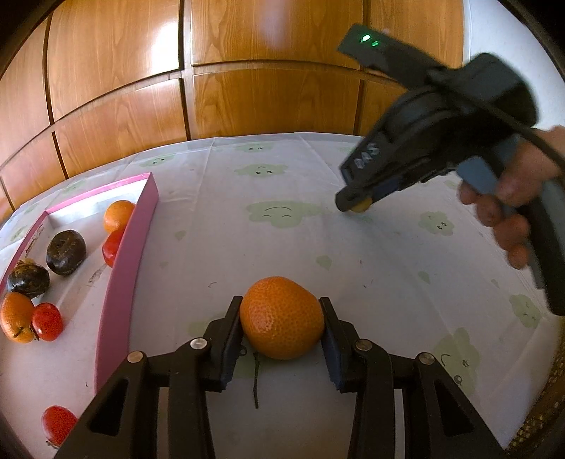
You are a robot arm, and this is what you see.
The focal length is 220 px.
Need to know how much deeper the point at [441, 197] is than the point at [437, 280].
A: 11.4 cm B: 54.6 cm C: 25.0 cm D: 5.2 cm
A
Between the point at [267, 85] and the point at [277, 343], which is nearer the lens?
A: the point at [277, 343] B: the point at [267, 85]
A
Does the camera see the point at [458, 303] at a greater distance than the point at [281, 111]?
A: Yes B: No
B
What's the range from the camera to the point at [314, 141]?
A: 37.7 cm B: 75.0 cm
A
